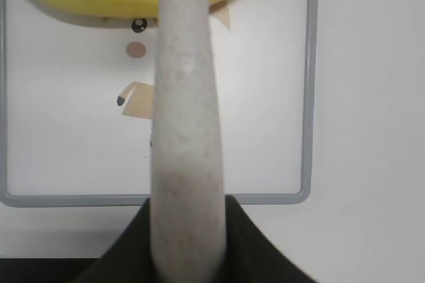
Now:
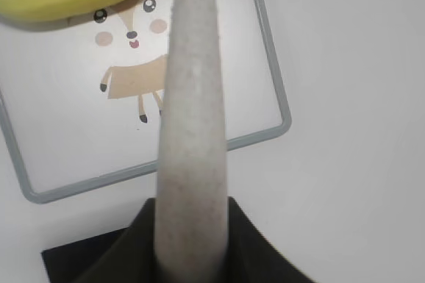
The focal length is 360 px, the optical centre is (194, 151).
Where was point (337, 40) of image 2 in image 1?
[378, 121]
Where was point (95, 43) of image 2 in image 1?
[125, 52]
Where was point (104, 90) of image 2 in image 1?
[120, 104]
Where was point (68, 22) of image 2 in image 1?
[103, 22]
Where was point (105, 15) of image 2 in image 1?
[144, 25]
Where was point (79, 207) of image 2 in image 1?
[54, 223]
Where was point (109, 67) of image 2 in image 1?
[133, 82]
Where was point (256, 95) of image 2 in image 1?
[280, 154]
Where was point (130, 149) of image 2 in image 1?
[129, 175]
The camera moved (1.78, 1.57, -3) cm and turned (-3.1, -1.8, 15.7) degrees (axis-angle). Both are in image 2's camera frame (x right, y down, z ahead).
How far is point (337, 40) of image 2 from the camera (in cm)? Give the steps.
Same point in image 1: (378, 121)
Lens distortion: small
Corrected for the turn = (378, 121) rotated by (3.1, 1.8, -15.7) degrees = (376, 49)
Disparity in x = 376 − 337 = 39 px
Pixels from centre = 376 − 194 = 182 px
Depth = (focal length × move right − pixels from centre × move ahead) ÷ disparity = (360 × 1.78 − 182 × (-3)) ÷ 39 = (640.8 − (-546)) ÷ 39 = 1186.8 ÷ 39 = 30.4 cm
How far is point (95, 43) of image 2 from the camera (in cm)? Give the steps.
Same point in image 1: (125, 52)
Lens distortion: small
Corrected for the turn = (125, 52) rotated by (3.1, 1.8, -15.7) degrees = (109, 53)
Disparity in x = 109 − 95 = 14 px
Pixels from centre = 109 − 194 = -85 px
Depth = (focal length × move right − pixels from centre × move ahead) ÷ disparity = (360 × 1.78 − (-85) × (-3)) ÷ 14 = (640.8 − 255) ÷ 14 = 385.8 ÷ 14 = 27.6 cm
